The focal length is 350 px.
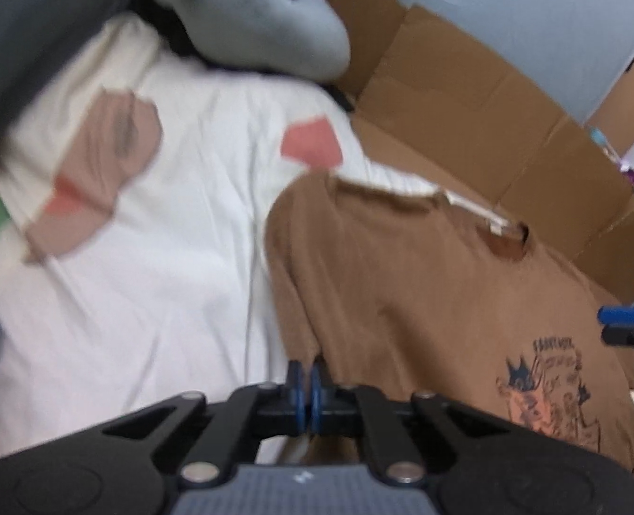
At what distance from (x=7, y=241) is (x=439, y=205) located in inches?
15.60

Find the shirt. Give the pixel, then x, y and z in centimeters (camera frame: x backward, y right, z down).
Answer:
[448, 294], at (-26.7, 10.7, 2.9)

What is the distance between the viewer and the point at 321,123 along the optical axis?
29.4cm

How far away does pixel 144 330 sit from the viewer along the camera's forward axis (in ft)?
0.54

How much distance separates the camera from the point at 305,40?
0.27 m

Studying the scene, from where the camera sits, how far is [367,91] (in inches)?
19.66

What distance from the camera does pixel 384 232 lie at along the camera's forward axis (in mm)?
280

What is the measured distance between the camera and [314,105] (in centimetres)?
29.9

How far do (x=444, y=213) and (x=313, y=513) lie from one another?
35.2 centimetres

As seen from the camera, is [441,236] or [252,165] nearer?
[252,165]

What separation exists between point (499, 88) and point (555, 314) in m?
0.33

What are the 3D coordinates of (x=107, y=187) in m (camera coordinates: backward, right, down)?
(-0.200, -0.140, -0.049)

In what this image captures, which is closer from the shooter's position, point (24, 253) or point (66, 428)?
point (66, 428)

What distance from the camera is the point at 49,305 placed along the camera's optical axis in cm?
14.6

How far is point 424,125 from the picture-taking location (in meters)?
0.50

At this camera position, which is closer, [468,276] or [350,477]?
[350,477]

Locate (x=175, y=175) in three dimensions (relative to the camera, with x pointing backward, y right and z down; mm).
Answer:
(-217, -95, -57)

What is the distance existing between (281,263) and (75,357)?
4.95 inches
